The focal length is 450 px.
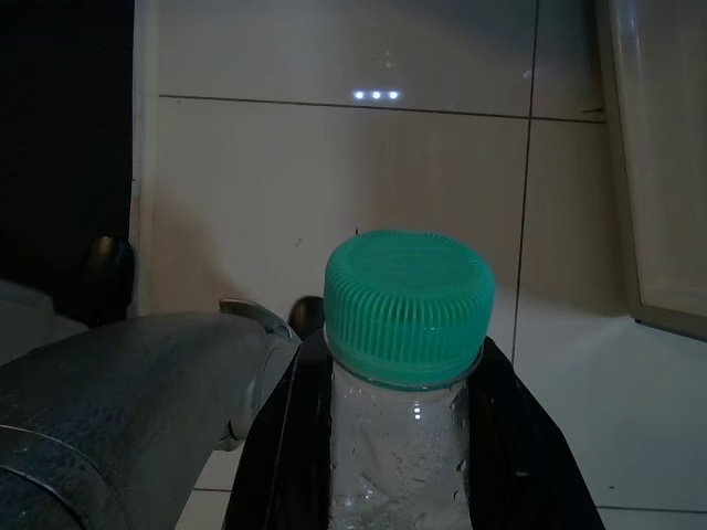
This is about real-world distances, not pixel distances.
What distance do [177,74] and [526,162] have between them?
0.528 meters

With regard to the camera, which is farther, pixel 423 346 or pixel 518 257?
pixel 518 257

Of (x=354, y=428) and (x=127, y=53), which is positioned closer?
(x=354, y=428)

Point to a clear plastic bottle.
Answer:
(399, 465)

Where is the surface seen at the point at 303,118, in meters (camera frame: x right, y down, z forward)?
(-0.075, -0.202, 0.656)

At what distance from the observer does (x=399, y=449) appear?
76mm

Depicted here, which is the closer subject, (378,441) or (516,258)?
(378,441)

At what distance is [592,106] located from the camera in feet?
2.138

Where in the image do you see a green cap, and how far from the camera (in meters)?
(408, 321), 0.066 meters

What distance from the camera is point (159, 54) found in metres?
0.655

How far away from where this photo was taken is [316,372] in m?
0.079

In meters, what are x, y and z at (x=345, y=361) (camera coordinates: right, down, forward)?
(-0.001, 0.017, 0.074)

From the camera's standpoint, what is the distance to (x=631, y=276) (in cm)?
58.0

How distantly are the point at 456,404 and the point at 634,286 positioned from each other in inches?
23.75

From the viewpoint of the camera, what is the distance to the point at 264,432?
0.073 metres

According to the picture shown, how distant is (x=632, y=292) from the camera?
1.898 feet

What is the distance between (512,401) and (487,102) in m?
0.657

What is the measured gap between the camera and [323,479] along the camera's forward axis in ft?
0.231

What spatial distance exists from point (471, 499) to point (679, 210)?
570 millimetres
